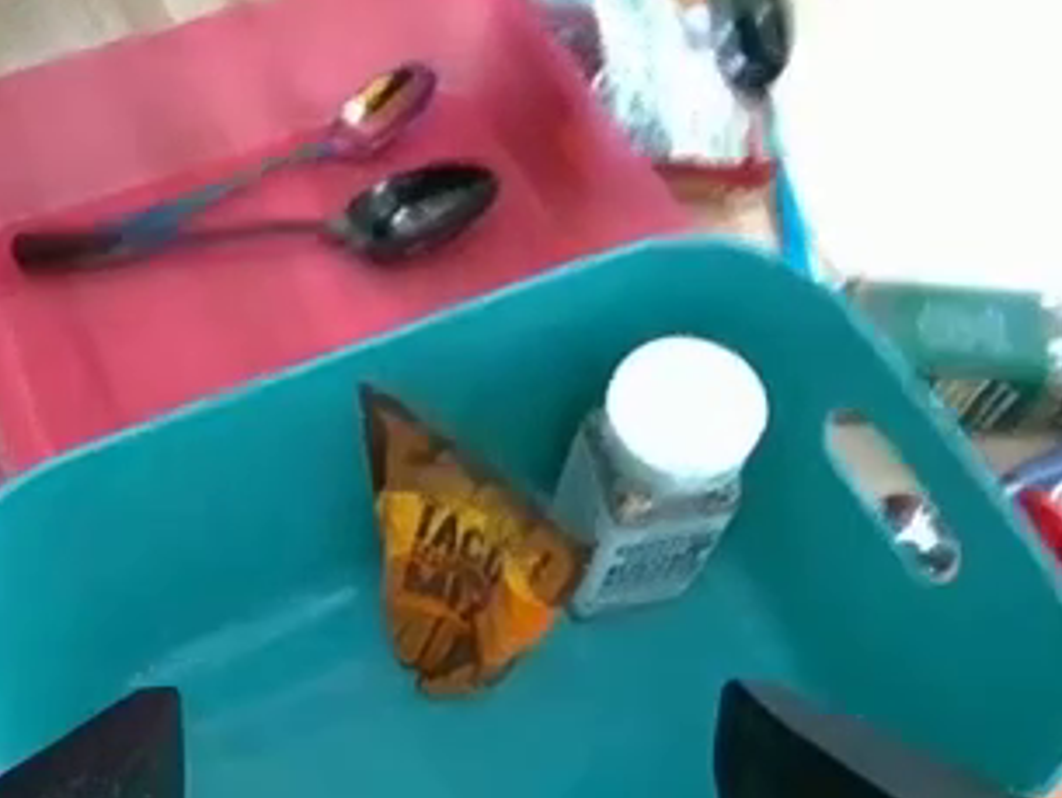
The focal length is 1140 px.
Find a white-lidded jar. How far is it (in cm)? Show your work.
Location: (670, 437)
Endpoints: (573, 453), (737, 510)
Size in the image = √((737 - 573)² + (510 - 453)²) = 174 px
Physical size ≈ 5.2 cm
Depth = focal length × physical size / size in the image = 1140 × 5.2 / 174 = 34.1 cm
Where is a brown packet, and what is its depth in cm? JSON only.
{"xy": [478, 559], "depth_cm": 33.4}
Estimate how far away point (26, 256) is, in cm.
47.1
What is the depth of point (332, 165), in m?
0.504
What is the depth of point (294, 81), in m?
0.493
